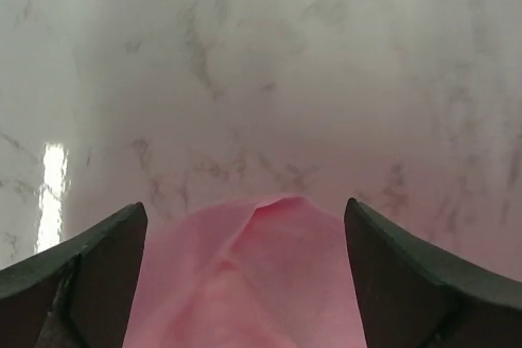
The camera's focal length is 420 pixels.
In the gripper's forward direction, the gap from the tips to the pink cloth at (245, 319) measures 27 mm.
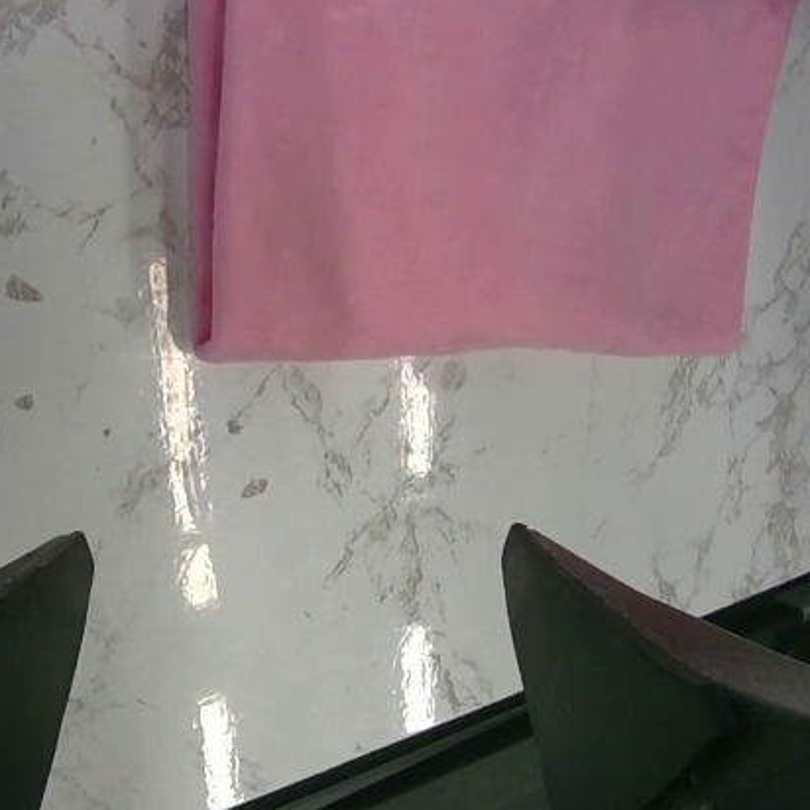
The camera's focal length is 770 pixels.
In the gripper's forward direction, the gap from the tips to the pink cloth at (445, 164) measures 162 mm.
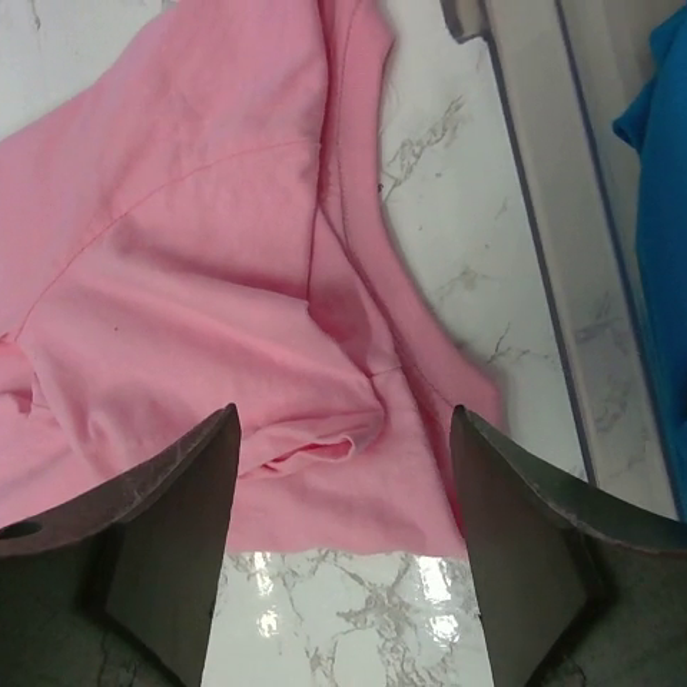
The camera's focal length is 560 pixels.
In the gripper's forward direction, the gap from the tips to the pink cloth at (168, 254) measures 129 mm.
